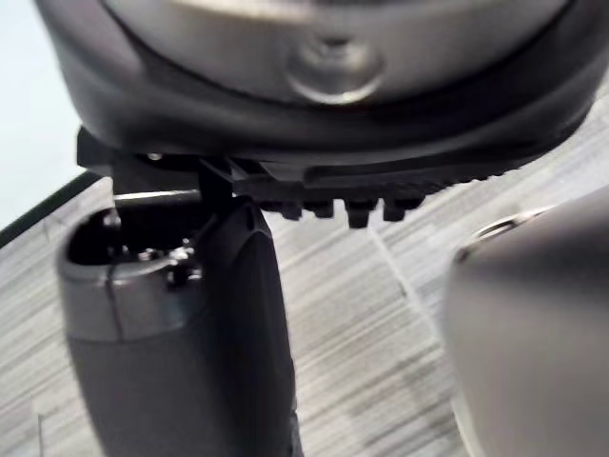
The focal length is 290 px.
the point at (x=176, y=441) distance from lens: 55 millimetres
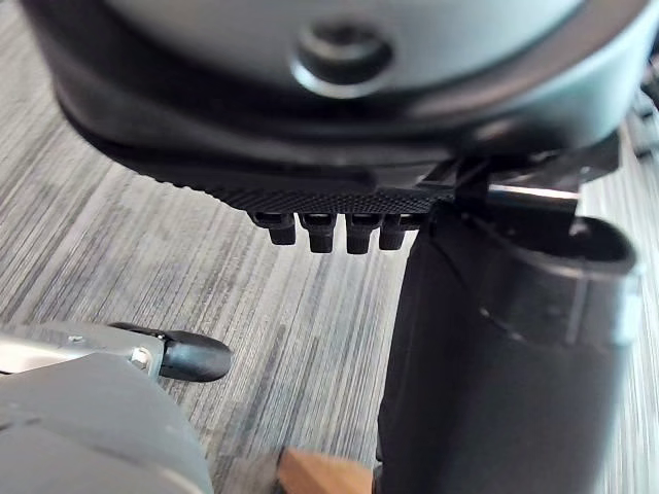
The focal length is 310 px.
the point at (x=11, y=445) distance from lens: 109 millimetres
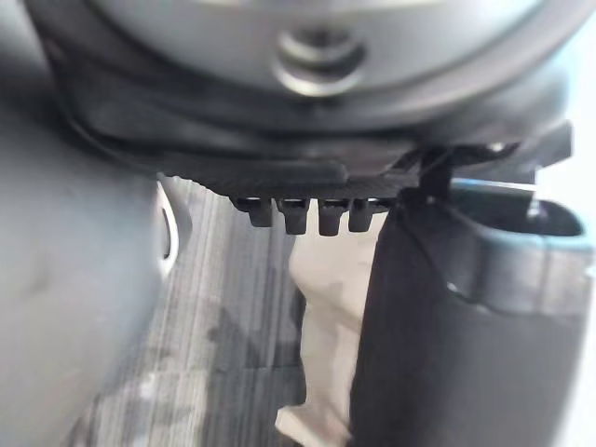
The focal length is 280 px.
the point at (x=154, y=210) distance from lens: 82 millimetres
